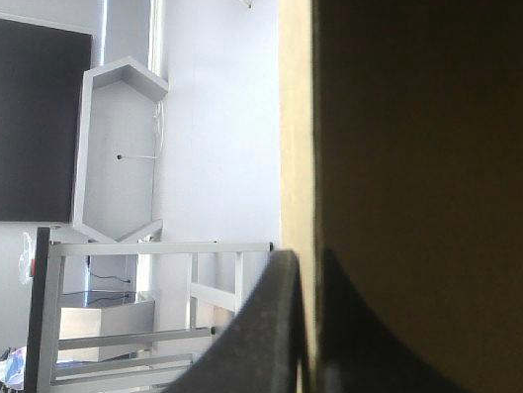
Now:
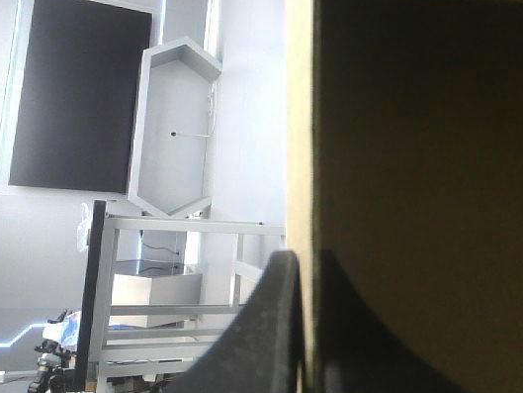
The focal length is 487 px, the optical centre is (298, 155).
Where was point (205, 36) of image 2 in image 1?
[148, 55]
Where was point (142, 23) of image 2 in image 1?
[82, 44]
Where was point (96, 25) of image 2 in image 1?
[31, 47]
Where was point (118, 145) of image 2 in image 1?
[59, 171]
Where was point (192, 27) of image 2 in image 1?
[134, 47]
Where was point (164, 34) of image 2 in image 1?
[105, 55]
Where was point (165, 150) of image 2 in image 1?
[111, 174]
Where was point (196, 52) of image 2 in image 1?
[140, 72]
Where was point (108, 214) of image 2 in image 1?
[52, 242]
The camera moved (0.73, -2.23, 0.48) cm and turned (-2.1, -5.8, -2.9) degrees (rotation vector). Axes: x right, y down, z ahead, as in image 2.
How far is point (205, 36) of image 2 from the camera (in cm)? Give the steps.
Match in image 1: (148, 55)
Lens distortion: small
With the camera's turn undone = (148, 55) rotated by (2.1, 5.8, 2.9) degrees = (205, 33)
Shift in y = 33 - 36 = -3 px, too small to triangulate
Estimated depth ~ 580.3 cm
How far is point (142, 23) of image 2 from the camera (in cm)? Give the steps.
Match in image 1: (82, 44)
Lens distortion: small
With the camera's turn undone = (82, 44) rotated by (2.1, 5.8, 2.9) degrees = (143, 20)
Shift in y = 20 - 23 = -3 px, too small to triangulate
Estimated depth ~ 562.6 cm
